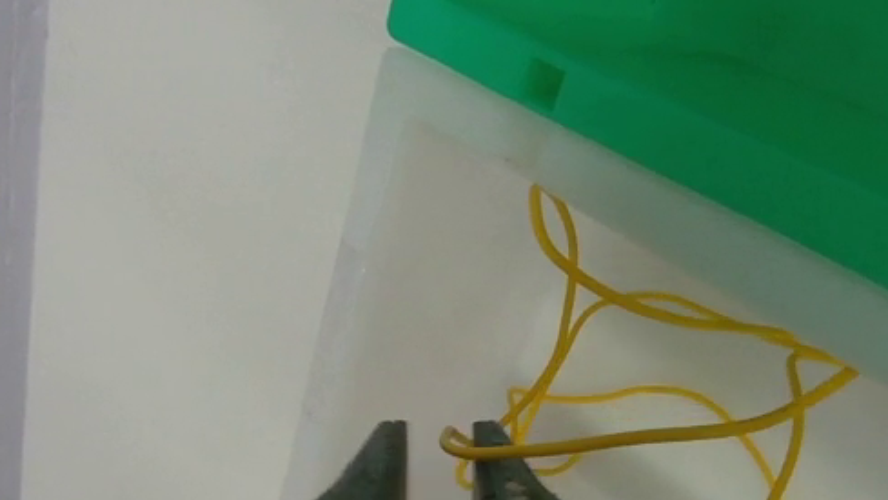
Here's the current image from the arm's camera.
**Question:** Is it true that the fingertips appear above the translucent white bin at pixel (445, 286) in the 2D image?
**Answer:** No.

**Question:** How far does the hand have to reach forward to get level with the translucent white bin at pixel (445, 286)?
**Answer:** The translucent white bin at pixel (445, 286) is 4.4 cm ahead.

